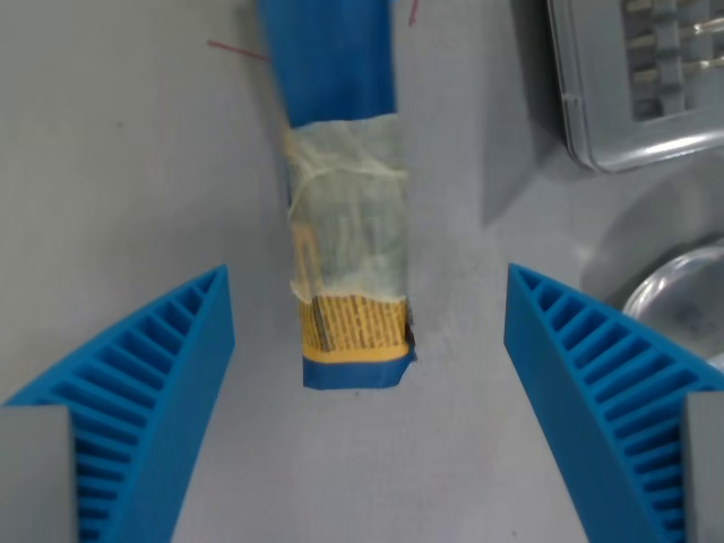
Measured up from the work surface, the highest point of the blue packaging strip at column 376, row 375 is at 0.03 m.
